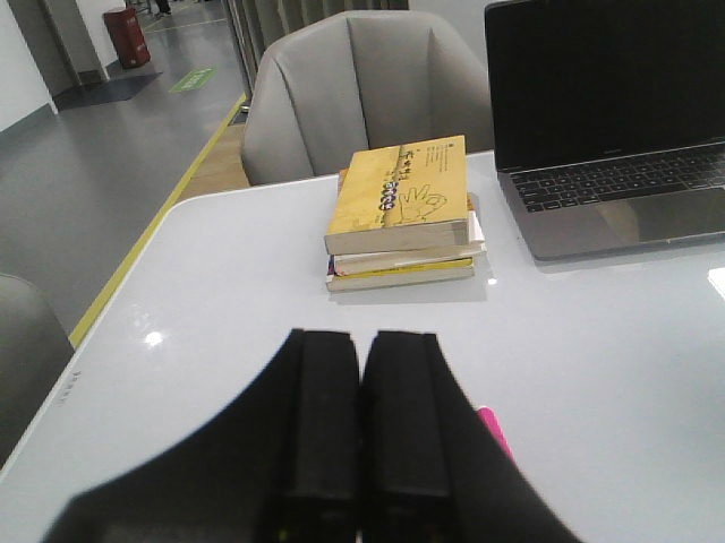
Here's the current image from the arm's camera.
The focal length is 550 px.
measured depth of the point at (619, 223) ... 588 mm
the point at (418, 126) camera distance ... 1082 mm
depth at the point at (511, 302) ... 526 mm
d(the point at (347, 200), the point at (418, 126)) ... 510 mm
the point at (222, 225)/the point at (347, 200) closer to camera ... the point at (347, 200)
